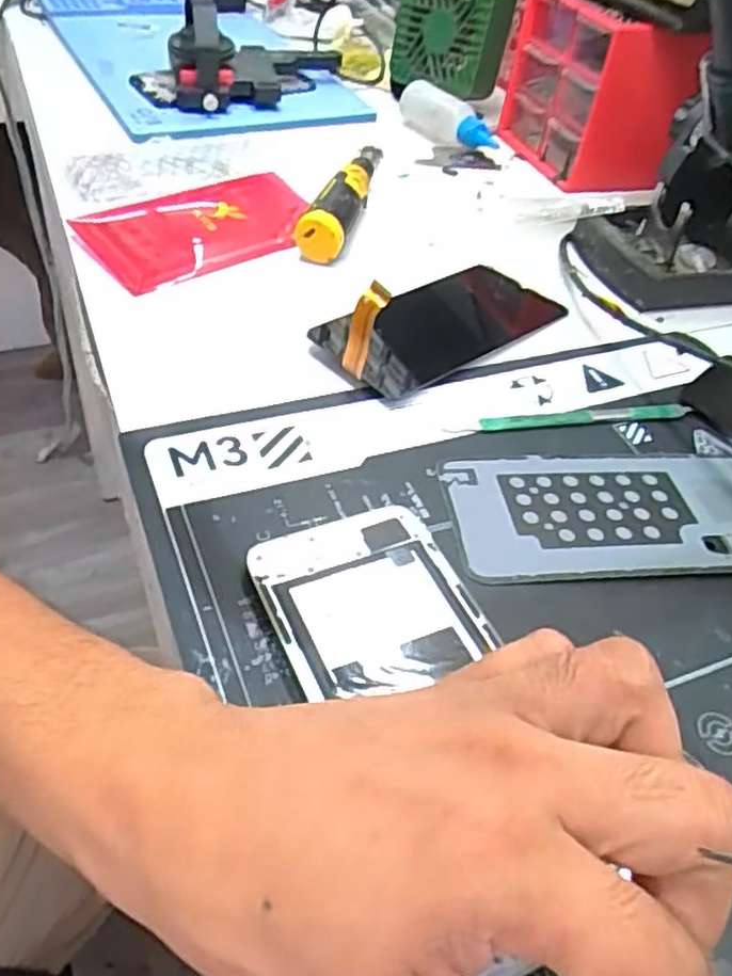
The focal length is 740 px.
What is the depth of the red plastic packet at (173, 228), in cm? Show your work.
Edge pixels: (93, 260), (305, 202)
Physical size across the view: about 14.7 cm
Size in the image = sqrt((305 - 93)^2 + (260 - 202)^2) = 220 px
Depth = focal length * physical size / size in the image = 740 * 14.7 / 220 = 49.4 cm
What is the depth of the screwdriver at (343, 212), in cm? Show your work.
Edge pixels: (372, 145), (307, 262)
Physical size across the view: about 9.4 cm
Size in the image = sqrt((372 - 307)^2 + (262 - 145)^2) = 134 px
Depth = focal length * physical size / size in the image = 740 * 9.4 / 134 = 51.9 cm
